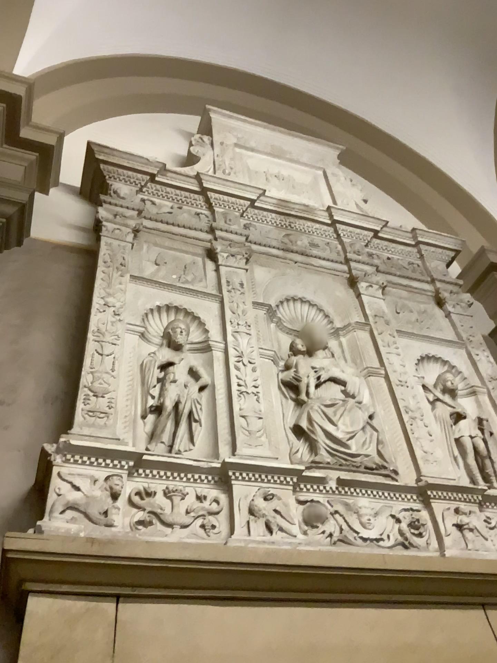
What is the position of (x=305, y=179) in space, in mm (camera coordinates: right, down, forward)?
(359, -969, 3566)

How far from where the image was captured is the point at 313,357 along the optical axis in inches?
101

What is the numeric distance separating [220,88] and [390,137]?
4.50 ft

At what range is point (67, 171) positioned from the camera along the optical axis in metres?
2.90

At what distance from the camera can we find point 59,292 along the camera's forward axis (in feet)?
8.17

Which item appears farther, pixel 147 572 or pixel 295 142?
pixel 295 142

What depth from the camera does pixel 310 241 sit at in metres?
3.17

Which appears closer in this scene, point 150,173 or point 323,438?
point 323,438

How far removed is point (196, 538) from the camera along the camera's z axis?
1.67m

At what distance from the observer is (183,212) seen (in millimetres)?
2926

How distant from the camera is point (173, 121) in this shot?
4.00m

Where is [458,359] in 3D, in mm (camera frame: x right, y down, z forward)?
(1076, 155, 2867)

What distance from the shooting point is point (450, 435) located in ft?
8.16

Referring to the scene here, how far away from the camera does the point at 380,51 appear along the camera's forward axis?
4211mm

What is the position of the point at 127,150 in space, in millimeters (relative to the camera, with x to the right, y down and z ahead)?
(-677, -991, 3070)

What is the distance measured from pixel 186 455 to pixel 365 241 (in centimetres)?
192

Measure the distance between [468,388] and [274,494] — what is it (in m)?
1.33

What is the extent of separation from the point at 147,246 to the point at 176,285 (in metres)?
0.27

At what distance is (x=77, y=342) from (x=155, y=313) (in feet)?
1.12

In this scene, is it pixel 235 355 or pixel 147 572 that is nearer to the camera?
pixel 147 572

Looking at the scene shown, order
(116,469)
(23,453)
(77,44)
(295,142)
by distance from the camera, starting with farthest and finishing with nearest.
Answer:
(295,142)
(77,44)
(23,453)
(116,469)

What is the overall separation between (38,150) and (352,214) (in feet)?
5.88

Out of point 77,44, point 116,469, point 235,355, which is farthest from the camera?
point 77,44
